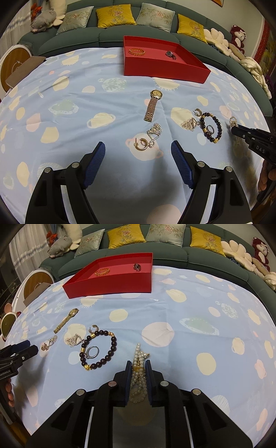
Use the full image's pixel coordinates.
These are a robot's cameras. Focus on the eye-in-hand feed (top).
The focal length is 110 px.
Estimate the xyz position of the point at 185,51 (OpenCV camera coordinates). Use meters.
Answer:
(0.184, -0.255, 0.336)

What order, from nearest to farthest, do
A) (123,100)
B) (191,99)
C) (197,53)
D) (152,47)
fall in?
1. (123,100)
2. (191,99)
3. (152,47)
4. (197,53)

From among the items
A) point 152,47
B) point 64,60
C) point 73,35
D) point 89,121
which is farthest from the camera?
point 73,35

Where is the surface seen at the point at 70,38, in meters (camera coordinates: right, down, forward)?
(-0.609, -0.690, 0.611)

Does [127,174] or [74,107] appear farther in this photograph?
[74,107]

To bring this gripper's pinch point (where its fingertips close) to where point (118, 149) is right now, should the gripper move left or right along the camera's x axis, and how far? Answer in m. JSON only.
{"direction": "left", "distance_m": 0.026}

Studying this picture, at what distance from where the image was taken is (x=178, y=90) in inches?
8.94

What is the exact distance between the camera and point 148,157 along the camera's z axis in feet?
0.447

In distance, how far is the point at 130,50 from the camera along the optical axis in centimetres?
33.3

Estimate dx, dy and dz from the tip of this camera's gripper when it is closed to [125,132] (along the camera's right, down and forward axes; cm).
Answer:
(-1.8, -1.1, 2.4)

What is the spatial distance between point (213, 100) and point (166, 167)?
21.8 centimetres

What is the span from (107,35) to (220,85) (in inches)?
33.94

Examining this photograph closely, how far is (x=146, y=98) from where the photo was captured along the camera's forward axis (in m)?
0.200

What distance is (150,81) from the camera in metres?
0.229

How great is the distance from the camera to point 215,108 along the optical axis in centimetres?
21.5

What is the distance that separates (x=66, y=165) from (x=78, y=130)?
57mm

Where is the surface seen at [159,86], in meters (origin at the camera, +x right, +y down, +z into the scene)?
(0.046, -0.063, 0.224)

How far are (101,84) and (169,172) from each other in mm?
205

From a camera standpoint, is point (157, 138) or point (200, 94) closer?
point (157, 138)

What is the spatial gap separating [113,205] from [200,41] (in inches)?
56.16

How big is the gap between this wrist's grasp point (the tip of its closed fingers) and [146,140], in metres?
0.024

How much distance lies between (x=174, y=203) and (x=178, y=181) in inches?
1.35

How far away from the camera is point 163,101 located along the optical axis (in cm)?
20.1

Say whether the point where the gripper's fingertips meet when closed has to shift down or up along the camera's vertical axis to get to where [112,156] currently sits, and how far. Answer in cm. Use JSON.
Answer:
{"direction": "down", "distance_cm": 1.9}

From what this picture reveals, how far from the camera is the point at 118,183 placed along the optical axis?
111 mm

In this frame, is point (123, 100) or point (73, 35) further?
point (73, 35)

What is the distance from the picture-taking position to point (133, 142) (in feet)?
0.481
